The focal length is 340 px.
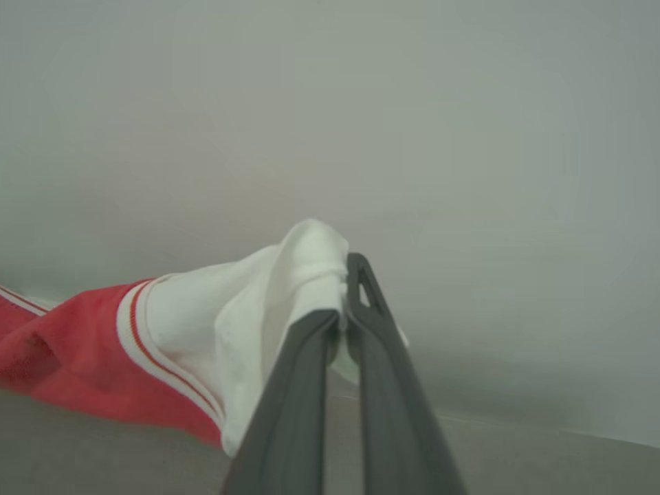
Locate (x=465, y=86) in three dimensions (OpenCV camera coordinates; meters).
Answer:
(0.106, -0.125, 0.255)

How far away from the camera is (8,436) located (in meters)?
0.23

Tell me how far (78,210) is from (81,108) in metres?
0.14

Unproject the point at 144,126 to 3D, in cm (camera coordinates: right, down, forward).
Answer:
(-17.8, -11.6, 32.0)

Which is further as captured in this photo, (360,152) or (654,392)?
(654,392)

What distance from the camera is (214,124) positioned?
12.11 inches

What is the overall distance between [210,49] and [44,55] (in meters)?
0.16

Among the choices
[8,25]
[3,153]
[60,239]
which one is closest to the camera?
[8,25]

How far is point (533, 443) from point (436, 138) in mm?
264

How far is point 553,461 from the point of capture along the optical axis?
0.25 m

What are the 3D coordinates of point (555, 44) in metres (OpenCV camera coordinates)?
(0.162, -0.146, 0.229)

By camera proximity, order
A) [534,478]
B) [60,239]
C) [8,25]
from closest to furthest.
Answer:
[534,478] → [8,25] → [60,239]

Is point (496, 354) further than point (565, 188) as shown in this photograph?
Yes

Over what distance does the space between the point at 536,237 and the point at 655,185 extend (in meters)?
0.10

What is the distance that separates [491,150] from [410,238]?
0.11m

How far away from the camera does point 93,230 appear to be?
1.368 feet

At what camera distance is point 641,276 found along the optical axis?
32.7 centimetres

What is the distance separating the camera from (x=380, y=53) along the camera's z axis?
0.825 feet

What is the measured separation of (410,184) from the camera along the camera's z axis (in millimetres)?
311

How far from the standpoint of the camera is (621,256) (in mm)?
318

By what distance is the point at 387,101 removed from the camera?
27.1cm

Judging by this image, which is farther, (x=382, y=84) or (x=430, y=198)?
(x=430, y=198)

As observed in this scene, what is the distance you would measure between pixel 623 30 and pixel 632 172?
11.6 centimetres
